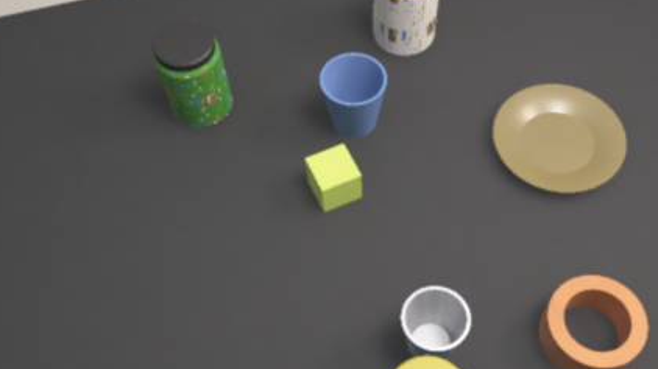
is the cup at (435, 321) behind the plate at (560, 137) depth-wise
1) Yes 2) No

2

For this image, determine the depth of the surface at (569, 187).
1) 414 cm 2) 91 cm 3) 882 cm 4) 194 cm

2

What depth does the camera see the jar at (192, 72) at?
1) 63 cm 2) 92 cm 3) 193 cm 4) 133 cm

2

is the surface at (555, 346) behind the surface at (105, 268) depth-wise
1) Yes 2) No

2

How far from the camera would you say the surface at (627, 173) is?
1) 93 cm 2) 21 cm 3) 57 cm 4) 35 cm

1

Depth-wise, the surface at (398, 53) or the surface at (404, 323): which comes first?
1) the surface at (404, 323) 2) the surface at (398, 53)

1

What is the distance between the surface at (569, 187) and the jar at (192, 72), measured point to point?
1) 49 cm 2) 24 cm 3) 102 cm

1

